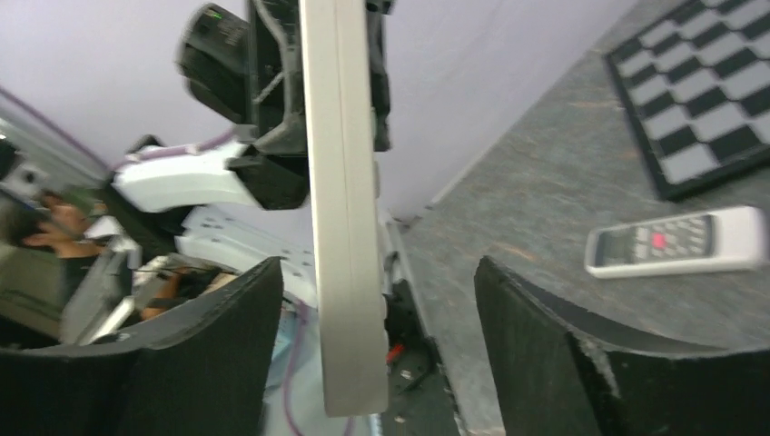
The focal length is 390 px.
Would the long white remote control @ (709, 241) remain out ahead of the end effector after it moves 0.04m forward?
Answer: yes
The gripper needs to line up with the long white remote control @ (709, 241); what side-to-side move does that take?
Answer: Relative to the jaws, the side-to-side position of the long white remote control @ (709, 241) is 27.0cm right.
